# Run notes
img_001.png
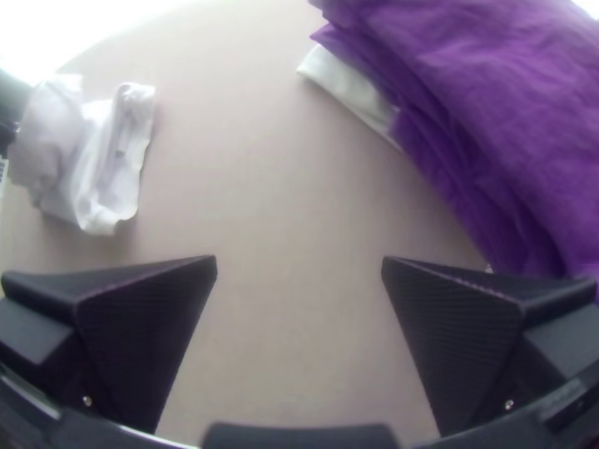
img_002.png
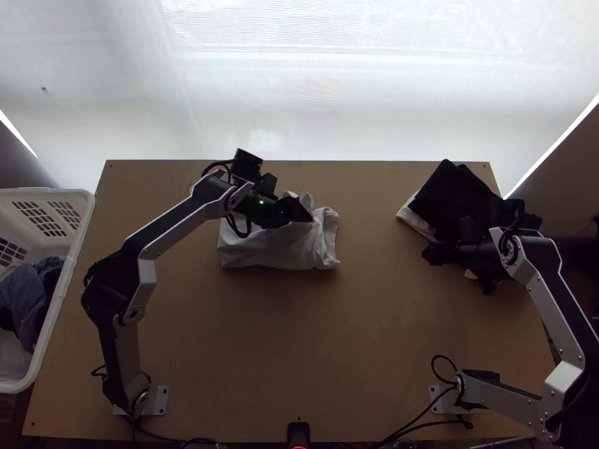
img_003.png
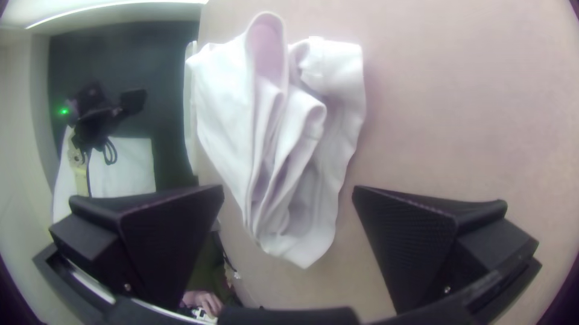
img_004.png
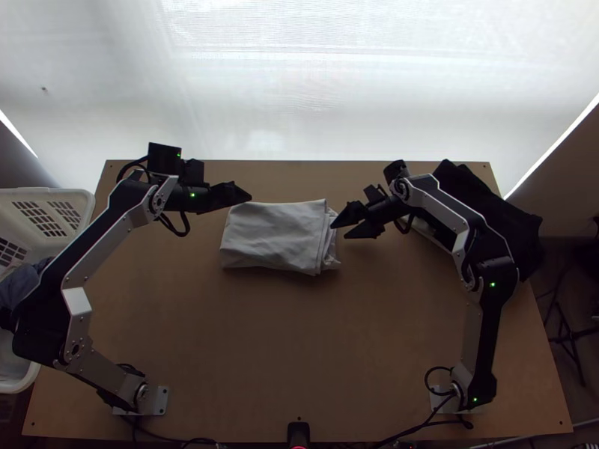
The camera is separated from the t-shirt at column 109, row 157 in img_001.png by 29 cm.
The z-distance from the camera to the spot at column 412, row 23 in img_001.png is 11 cm.
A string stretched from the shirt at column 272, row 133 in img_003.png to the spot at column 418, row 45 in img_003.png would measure 9 cm.
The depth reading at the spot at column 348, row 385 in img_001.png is 20 cm.
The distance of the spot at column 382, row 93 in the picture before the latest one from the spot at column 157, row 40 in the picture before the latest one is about 157 cm.
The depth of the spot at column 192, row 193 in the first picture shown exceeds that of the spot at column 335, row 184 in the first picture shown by 4 cm.
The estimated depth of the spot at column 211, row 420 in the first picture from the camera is 23 cm.
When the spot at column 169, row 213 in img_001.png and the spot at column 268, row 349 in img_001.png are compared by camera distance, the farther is the spot at column 169, row 213 in img_001.png.
